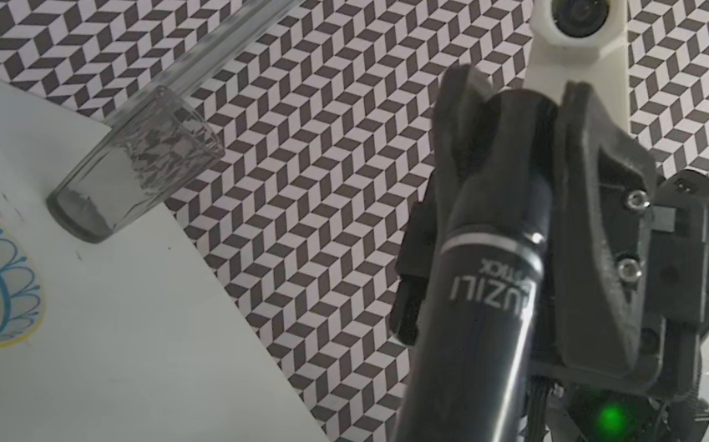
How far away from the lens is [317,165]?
817 millimetres

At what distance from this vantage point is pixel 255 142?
844 millimetres

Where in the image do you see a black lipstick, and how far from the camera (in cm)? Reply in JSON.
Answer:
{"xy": [478, 326], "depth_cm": 9.5}

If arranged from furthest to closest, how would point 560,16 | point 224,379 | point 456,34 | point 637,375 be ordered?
1. point 456,34
2. point 224,379
3. point 560,16
4. point 637,375

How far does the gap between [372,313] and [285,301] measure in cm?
12.0

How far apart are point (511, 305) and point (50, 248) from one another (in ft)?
1.76

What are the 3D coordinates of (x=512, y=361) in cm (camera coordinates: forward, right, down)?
(9.3, 2.7, 2.2)

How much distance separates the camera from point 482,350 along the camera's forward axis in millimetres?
93

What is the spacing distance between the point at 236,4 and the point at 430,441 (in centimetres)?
83.6

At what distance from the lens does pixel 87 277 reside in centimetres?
57.3

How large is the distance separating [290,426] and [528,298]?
0.61 meters

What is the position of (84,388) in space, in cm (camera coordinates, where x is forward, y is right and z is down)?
(47.0, -18.5, 11.2)

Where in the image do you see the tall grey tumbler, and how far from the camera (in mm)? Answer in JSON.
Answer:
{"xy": [136, 161], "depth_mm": 593}

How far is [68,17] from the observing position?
0.70 meters

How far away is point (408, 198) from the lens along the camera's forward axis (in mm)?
774

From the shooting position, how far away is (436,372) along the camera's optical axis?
95 millimetres

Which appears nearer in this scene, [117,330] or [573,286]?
[573,286]

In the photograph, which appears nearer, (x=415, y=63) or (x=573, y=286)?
(x=573, y=286)

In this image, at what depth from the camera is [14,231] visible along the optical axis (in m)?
0.53
